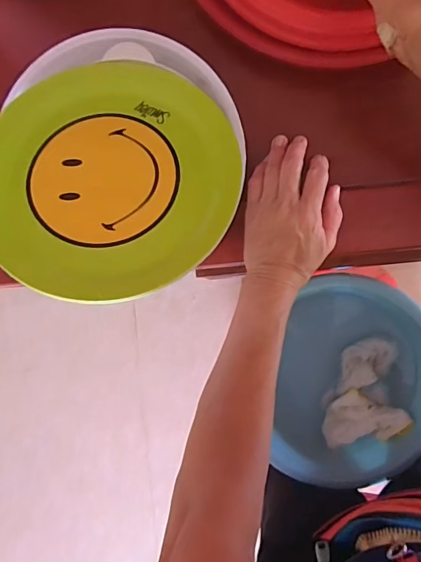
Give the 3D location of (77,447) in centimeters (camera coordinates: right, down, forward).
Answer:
(-38.8, 49.9, 137.9)

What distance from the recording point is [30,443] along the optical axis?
54.86 inches

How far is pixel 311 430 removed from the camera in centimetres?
72.4

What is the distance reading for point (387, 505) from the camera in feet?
1.420

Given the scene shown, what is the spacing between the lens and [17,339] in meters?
1.428

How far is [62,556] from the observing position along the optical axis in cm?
142.9

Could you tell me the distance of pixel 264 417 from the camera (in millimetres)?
313

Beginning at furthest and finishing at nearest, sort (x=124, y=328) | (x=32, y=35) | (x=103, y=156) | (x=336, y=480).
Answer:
(x=124, y=328) → (x=336, y=480) → (x=32, y=35) → (x=103, y=156)

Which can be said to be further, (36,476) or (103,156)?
(36,476)

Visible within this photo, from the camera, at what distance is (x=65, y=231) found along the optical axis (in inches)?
13.33

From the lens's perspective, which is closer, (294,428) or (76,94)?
(76,94)

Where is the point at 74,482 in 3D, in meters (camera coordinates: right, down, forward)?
(-0.397, 0.602, 1.380)

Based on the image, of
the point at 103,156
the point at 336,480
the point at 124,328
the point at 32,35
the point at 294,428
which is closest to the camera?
the point at 103,156

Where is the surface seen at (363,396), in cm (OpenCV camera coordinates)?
(24.9, 18.7, 69.0)

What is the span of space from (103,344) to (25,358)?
25.3 cm

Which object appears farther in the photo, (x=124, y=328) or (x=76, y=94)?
(x=124, y=328)

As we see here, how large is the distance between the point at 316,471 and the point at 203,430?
17.42 inches

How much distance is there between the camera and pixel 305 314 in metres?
0.758

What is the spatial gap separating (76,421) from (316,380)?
2.932 ft

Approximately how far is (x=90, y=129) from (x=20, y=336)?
3.944 feet

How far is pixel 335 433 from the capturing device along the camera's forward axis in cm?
70.0

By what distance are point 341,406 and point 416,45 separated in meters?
0.554

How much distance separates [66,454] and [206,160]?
127.7cm
